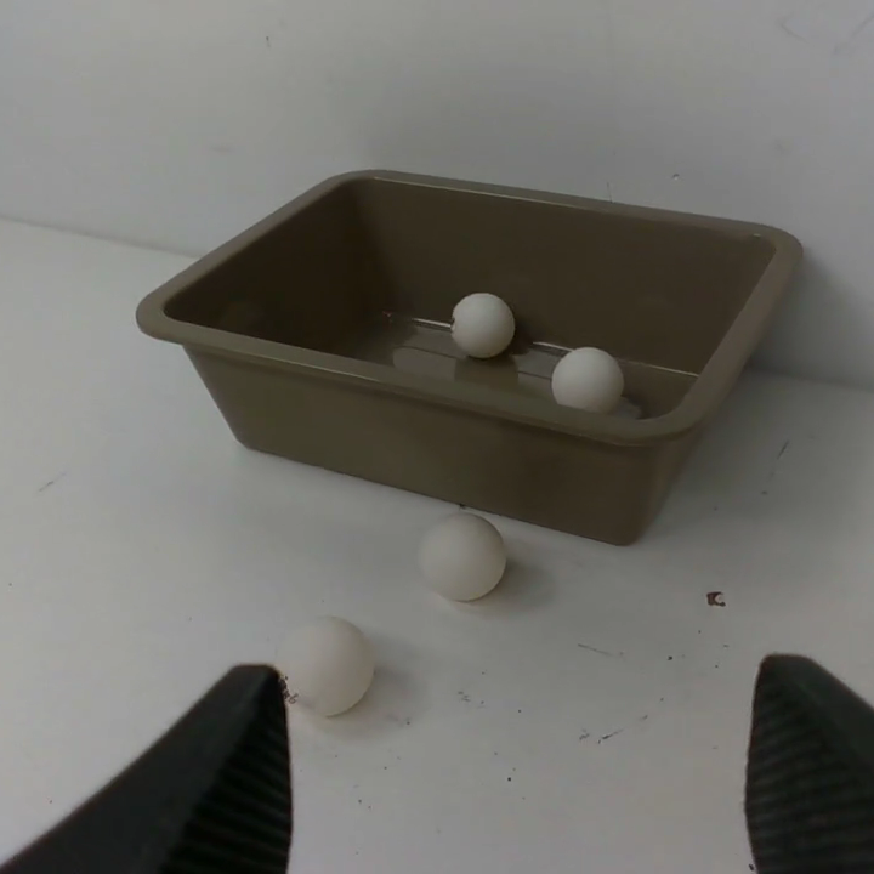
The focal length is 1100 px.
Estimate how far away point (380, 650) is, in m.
0.50
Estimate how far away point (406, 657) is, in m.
0.49
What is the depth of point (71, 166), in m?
0.86
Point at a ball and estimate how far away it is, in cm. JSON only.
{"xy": [328, 653], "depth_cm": 45.2}
